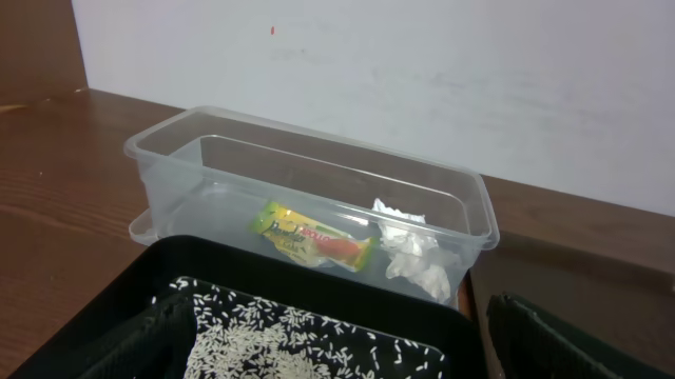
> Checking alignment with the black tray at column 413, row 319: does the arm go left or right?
right
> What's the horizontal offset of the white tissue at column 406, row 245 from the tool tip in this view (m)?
right: 0.052
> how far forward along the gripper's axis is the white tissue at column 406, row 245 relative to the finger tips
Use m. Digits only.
0.149
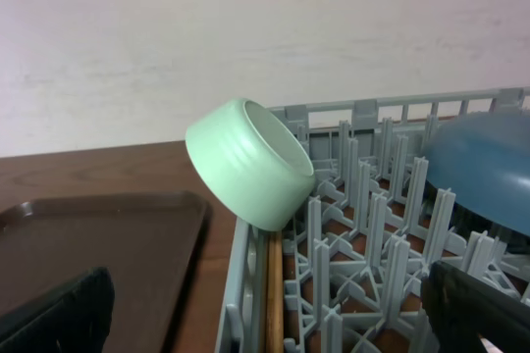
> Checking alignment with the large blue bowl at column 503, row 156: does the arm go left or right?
right
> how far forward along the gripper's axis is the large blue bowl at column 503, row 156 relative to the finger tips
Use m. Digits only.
0.170
